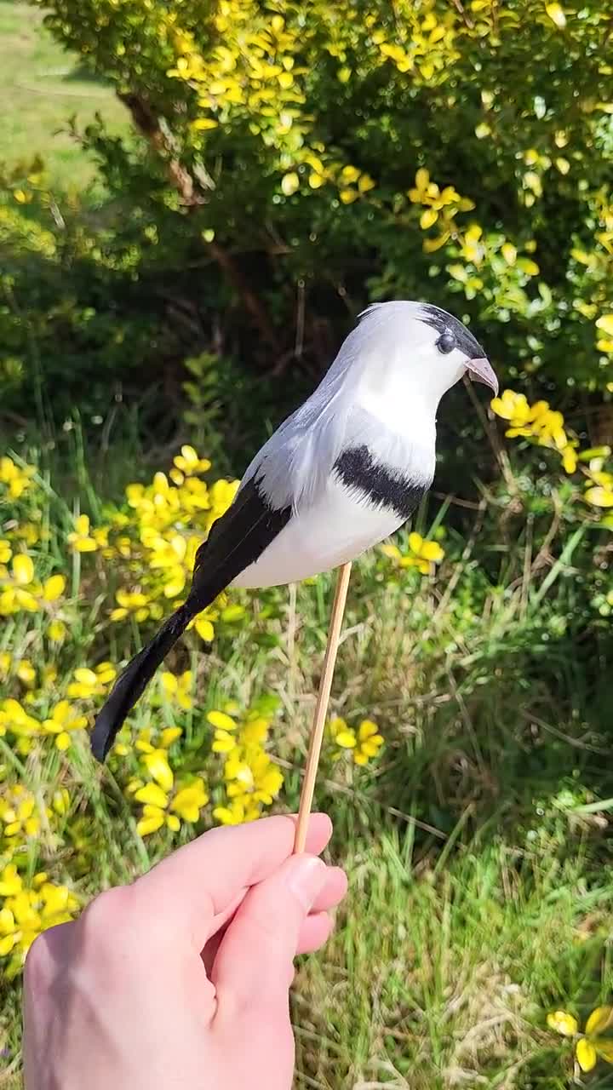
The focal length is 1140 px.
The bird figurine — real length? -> 0.167 m
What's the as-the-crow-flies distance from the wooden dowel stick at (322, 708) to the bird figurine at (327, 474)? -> 0.082 m
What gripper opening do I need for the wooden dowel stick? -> 0.004 m
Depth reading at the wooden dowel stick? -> 0.369 m
